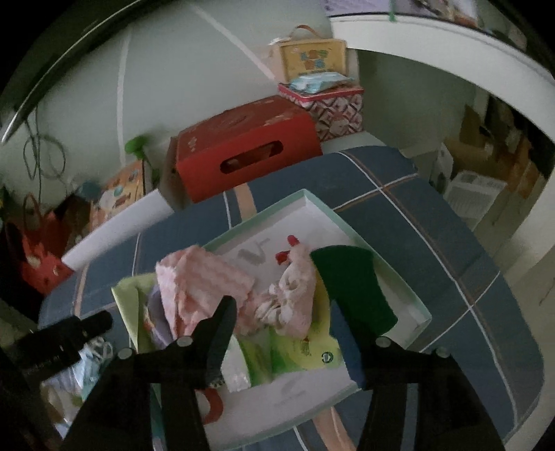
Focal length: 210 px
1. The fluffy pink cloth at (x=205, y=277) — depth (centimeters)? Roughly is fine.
approx. 22 centimeters
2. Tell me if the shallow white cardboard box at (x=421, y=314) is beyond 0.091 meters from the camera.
yep
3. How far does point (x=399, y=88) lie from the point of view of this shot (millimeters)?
approx. 631 millimeters
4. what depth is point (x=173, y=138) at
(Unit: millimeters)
approx. 554 millimeters
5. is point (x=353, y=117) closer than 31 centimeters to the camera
nope
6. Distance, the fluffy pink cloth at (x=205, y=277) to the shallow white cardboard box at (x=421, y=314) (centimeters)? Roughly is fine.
approx. 23 centimeters
